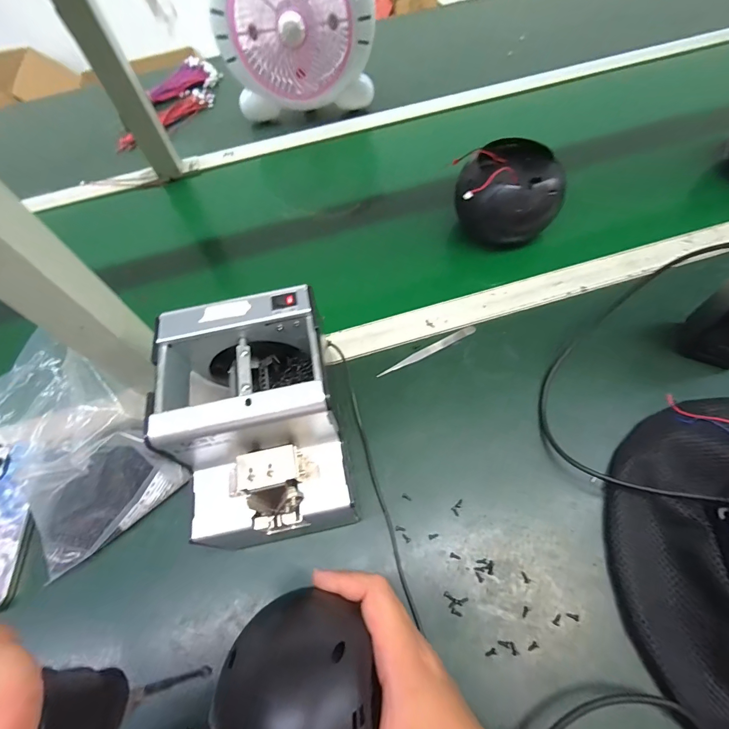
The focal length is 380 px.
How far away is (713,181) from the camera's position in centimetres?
59.3

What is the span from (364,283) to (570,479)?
0.406 metres

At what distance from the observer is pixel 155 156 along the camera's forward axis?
2.022 feet

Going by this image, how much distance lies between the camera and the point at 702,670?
0.277 metres

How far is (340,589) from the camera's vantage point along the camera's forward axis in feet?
0.829

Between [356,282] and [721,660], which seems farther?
[356,282]

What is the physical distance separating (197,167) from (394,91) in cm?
41.7

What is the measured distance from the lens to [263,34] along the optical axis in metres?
0.607

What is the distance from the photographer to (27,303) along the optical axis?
0.270 metres

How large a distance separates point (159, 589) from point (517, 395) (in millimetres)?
401

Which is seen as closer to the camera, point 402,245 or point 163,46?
point 402,245

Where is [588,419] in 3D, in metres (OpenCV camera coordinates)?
(0.229, 0.056, 0.387)

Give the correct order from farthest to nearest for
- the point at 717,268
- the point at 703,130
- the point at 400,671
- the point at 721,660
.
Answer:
1. the point at 703,130
2. the point at 717,268
3. the point at 721,660
4. the point at 400,671

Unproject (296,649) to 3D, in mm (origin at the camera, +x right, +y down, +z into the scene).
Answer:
(-41, 171, 228)

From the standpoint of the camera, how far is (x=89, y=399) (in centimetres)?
36.0

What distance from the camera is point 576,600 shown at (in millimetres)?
316

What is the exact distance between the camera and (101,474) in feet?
1.124

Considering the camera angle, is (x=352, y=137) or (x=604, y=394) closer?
(x=604, y=394)

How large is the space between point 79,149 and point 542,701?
1134 mm

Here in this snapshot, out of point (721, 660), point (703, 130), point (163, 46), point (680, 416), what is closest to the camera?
point (721, 660)

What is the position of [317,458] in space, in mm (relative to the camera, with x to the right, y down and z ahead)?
(-44, 88, 356)

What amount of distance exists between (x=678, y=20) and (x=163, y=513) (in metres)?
1.300

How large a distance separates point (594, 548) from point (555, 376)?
6.54 inches
